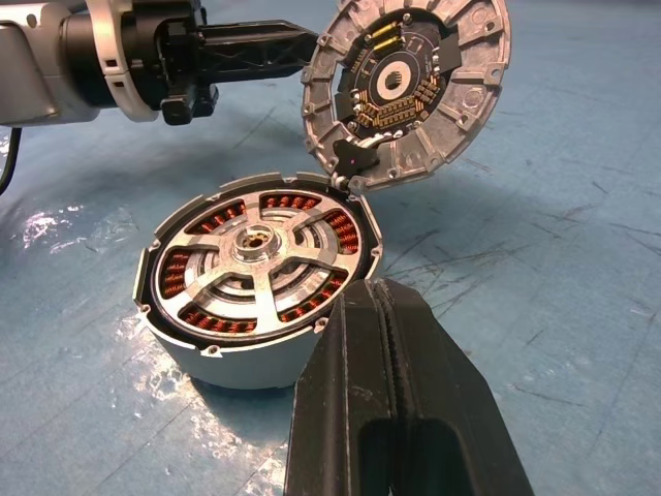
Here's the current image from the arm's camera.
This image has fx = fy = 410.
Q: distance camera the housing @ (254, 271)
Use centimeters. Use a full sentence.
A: Seen from the camera, the housing @ (254, 271) lies at a depth of 14.8 cm.
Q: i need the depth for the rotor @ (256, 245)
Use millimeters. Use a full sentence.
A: The distance between the lens and the rotor @ (256, 245) is 160 mm.
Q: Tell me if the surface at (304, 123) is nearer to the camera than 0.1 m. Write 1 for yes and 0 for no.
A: 0
